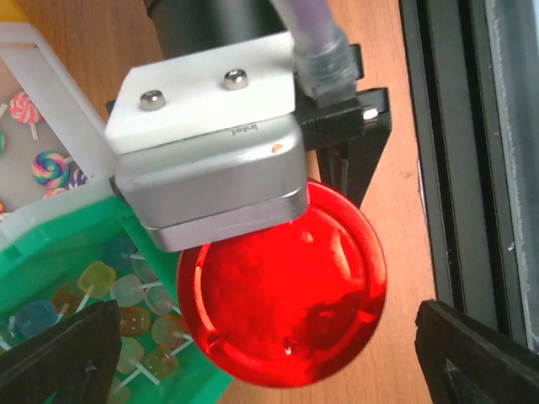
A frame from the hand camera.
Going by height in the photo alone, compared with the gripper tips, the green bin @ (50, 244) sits higher.
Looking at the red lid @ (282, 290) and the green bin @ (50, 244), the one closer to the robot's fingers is the red lid.
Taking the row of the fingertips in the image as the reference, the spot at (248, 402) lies below it.
